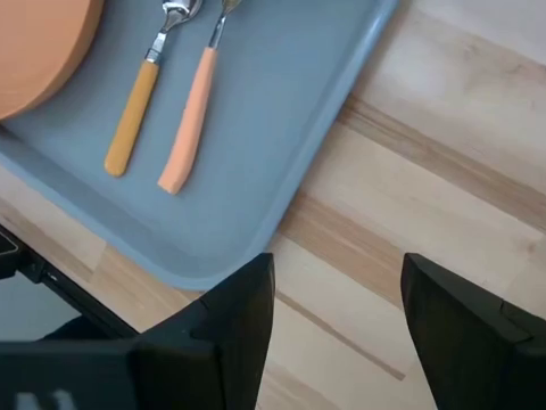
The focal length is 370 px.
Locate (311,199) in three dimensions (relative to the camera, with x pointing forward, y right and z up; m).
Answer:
(0.265, 0.028, 0.004)

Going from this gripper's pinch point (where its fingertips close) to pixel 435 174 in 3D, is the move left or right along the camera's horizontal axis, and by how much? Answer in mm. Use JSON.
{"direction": "right", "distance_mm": 86}

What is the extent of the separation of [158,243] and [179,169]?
63 mm

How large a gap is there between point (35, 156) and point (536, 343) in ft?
1.280

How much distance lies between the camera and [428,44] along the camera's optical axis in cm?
23.3

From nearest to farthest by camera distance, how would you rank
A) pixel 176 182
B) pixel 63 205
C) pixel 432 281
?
pixel 432 281 < pixel 176 182 < pixel 63 205

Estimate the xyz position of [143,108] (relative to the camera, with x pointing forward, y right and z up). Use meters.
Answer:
(0.307, -0.103, 0.077)

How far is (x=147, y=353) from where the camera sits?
4.0 centimetres

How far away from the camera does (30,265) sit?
1.196 ft

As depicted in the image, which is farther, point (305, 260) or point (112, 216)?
point (112, 216)

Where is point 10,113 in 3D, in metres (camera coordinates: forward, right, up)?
(0.318, -0.212, 0.074)

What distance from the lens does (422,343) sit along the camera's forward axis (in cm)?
8.6

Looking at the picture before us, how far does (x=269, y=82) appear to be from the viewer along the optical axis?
0.893 feet

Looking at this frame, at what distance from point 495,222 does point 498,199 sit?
0.57 inches

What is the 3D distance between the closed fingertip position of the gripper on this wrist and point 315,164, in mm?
162

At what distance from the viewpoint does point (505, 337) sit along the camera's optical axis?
57 mm

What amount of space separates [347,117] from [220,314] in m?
0.209

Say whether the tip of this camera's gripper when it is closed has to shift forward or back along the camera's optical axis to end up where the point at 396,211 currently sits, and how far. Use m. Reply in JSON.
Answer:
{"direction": "forward", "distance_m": 0.136}

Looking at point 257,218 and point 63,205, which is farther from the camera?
point 63,205

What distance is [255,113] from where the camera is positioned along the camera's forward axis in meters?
0.277

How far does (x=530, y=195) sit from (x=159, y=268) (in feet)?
0.852

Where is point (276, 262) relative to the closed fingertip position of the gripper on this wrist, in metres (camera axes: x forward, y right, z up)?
(0.169, -0.016, -0.023)

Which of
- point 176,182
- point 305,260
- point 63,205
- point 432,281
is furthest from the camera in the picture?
point 63,205

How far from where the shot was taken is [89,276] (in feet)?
1.124

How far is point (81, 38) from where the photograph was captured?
29.6 centimetres

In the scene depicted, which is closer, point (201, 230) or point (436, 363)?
point (436, 363)

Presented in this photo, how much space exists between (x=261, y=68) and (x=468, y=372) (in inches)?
9.84
